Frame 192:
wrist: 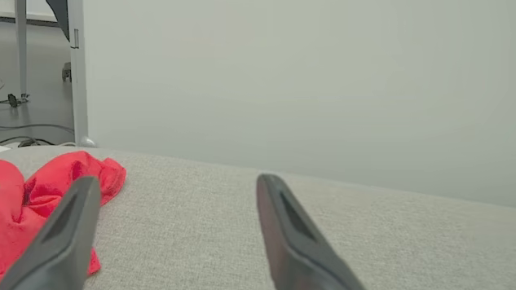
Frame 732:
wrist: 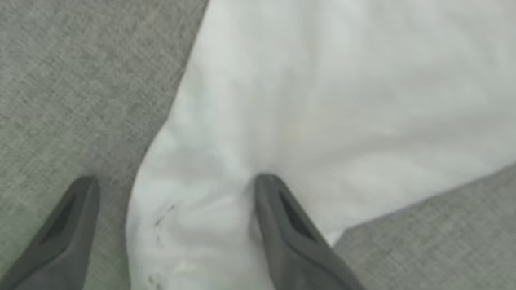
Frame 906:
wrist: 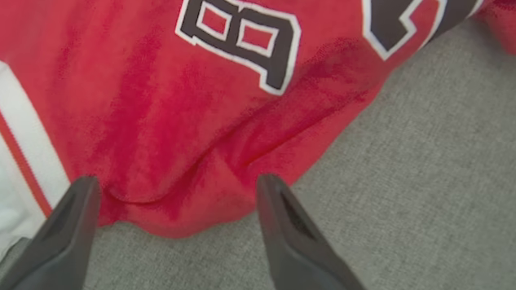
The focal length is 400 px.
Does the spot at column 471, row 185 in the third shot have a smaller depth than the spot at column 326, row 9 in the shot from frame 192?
Yes
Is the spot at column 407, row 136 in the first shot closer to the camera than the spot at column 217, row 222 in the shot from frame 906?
No
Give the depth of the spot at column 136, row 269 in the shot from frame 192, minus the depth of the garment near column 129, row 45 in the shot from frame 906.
13.3 cm
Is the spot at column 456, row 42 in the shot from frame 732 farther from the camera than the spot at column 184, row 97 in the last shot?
No
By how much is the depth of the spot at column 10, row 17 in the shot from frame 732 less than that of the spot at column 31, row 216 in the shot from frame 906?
5.6 cm
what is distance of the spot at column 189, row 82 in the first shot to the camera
Approximately 67.8 cm
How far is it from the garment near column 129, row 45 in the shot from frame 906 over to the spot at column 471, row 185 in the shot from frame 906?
Approximately 16.0 cm
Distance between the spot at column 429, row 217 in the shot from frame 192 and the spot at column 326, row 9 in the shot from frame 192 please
Approximately 33.0 cm
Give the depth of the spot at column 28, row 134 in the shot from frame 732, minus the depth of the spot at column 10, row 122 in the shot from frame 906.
-4.3 cm
